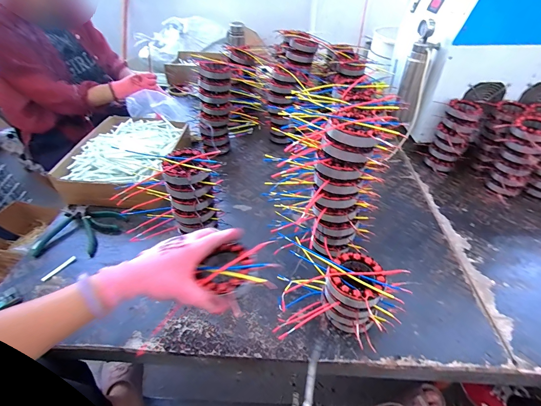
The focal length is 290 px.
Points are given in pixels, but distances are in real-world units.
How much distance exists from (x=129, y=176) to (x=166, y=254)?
0.426 metres

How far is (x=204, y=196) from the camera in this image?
1.865ft

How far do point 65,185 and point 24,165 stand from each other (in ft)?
2.601

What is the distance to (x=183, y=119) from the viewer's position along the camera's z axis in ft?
3.112

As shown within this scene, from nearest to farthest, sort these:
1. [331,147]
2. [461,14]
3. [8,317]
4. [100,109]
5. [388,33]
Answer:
[8,317], [331,147], [461,14], [100,109], [388,33]

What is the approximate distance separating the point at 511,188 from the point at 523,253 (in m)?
0.199

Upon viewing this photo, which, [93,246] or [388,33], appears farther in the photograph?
[388,33]

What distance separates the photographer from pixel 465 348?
0.490 meters

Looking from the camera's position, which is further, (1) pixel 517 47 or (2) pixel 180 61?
(2) pixel 180 61

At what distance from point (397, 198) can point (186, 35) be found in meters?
1.281

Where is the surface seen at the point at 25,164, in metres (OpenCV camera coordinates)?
(-1.020, -0.159, 1.226)

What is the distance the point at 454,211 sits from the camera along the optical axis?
734mm

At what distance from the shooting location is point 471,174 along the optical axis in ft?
2.869

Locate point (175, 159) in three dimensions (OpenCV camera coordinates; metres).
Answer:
(-0.177, -0.082, 0.553)

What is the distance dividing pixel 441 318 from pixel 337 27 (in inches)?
57.05

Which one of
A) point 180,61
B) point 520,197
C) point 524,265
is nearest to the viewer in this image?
point 524,265

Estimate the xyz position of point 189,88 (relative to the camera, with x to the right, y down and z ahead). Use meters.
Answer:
(-0.352, -0.500, 1.287)

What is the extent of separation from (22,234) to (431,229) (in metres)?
1.468

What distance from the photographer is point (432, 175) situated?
2.794 ft

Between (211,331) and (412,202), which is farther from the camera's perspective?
(412,202)

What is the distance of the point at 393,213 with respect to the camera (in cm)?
74.3

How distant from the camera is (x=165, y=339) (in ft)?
1.622

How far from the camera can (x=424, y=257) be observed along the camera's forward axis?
2.060 feet
